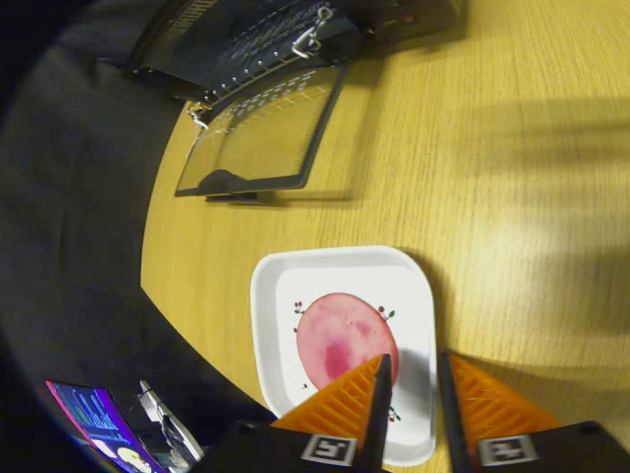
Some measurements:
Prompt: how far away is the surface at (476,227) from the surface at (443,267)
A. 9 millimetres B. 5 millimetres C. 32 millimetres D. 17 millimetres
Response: C.

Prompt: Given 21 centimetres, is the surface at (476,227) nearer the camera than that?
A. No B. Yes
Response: B.

